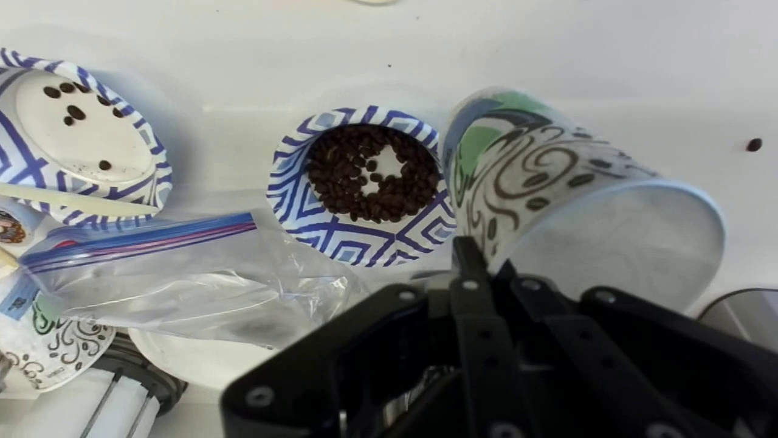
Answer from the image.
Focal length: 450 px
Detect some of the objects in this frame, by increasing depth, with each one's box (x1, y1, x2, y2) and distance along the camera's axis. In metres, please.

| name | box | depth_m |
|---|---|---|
| blue patterned paper bowl | [0, 48, 172, 230] | 0.348 |
| blue patterned paper bowl | [267, 106, 456, 266] | 0.352 |
| white plate | [128, 328, 275, 391] | 0.538 |

